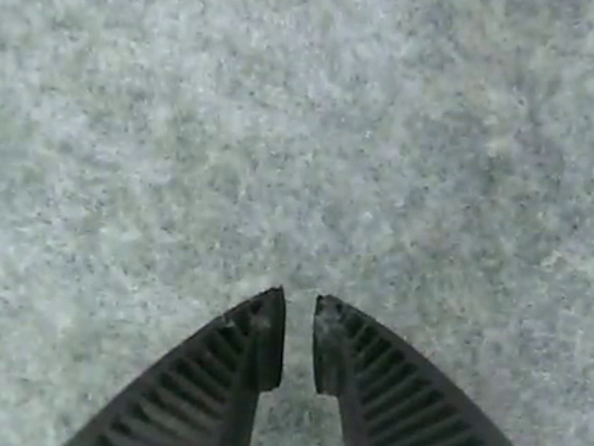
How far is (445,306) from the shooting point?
143 millimetres

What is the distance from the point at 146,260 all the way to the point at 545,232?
0.091 m

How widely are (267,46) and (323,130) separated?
0.90 inches

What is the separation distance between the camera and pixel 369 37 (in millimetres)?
145

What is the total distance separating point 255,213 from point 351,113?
3.2cm

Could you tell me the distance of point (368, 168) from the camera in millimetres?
143

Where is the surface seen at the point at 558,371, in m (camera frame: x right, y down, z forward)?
(0.061, 0.035, 0.144)

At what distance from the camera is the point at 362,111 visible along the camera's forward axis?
5.66 inches

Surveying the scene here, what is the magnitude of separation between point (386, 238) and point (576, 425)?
62 millimetres

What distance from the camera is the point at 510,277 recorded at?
0.473 feet

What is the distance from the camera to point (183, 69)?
0.142 meters

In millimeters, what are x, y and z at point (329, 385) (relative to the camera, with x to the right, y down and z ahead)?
(6, 30, 116)

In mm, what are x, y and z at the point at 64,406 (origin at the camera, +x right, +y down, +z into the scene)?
(-48, 38, 136)

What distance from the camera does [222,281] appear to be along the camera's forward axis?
13.9cm

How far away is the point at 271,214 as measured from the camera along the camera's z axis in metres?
0.141

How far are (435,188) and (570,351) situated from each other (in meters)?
0.050

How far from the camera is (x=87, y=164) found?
140mm
